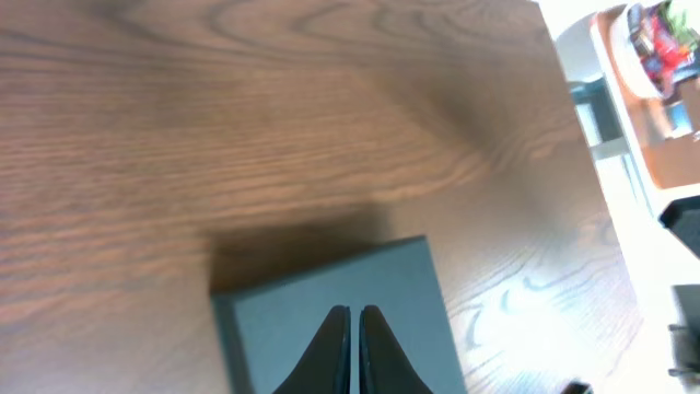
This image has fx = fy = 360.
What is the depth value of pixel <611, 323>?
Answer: about 71.4 cm
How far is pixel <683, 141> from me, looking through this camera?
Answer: about 97.0 cm
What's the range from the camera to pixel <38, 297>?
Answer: about 25.7 cm
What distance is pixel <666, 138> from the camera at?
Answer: about 111.4 cm
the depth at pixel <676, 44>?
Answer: about 103.5 cm
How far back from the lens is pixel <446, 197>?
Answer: about 51.8 cm
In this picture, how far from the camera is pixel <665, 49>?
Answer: about 100.2 cm
